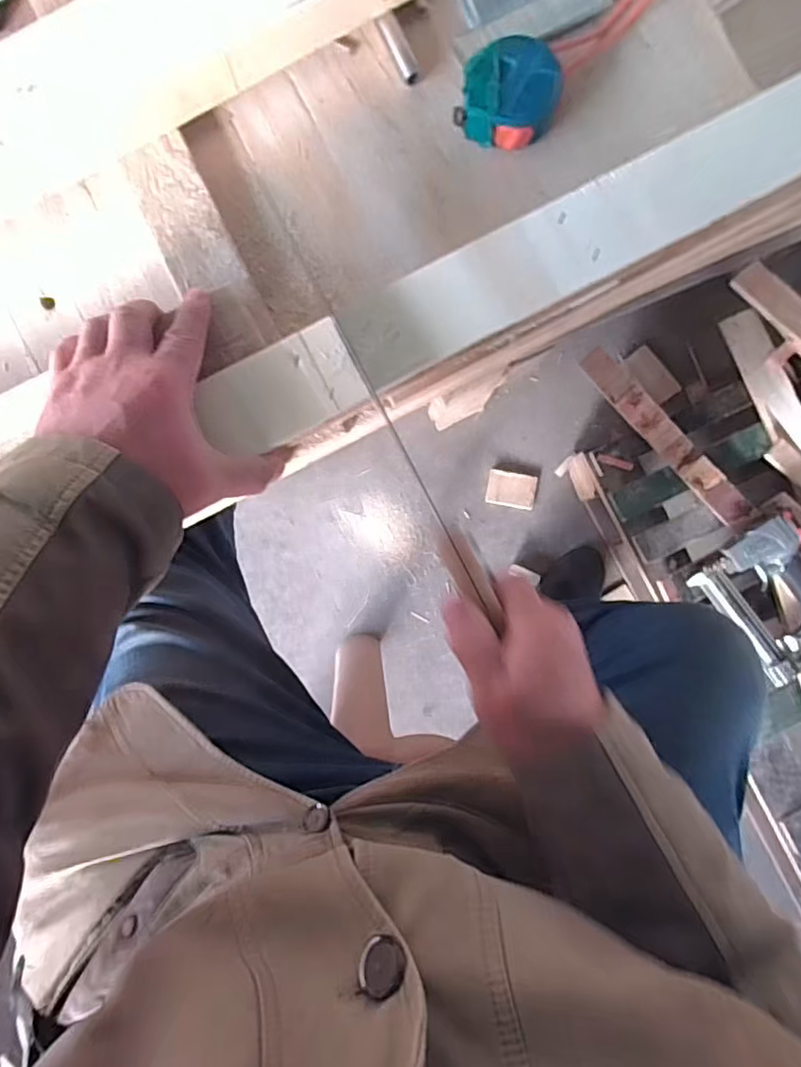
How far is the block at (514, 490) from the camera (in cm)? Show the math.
Opposite edges: (486, 485), (536, 493)
True size ~ 9.1 cm
Size in pixels = sqrt((536 - 486)**2 + (493 - 485)**2) = 51 px
Focal length ~ 580 px
Depth = focal length * true size / size in pixels = 580 * 9.1 / 51 = 103.5 cm
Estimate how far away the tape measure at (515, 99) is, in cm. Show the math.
Opposite edges: (508, 35), (508, 150)
True size ~ 8.3 cm
Size in pixels = 150 - 35 = 115 px
Depth = focal length * true size / size in pixels = 580 * 8.3 / 115 = 41.9 cm
